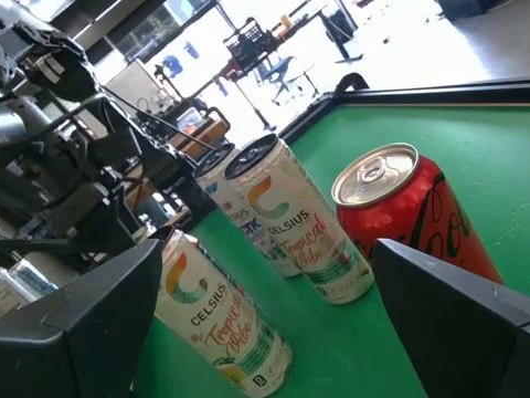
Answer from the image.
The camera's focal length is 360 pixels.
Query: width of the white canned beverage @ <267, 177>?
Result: 0.051 m
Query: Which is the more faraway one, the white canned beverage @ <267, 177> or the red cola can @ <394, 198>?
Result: the white canned beverage
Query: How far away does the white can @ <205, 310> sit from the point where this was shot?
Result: 0.249 m
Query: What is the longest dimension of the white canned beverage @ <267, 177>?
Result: 0.166 m
